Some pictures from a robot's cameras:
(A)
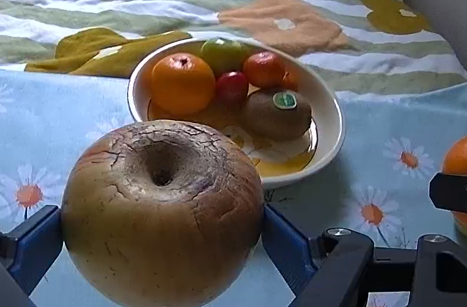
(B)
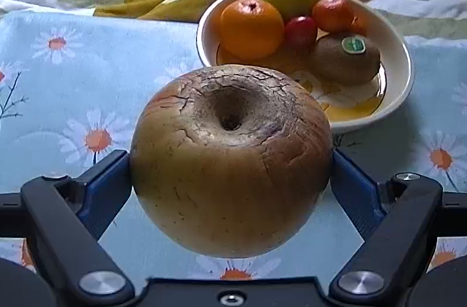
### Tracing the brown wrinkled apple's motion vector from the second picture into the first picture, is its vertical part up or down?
Down.

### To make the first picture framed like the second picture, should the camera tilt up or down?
Down.

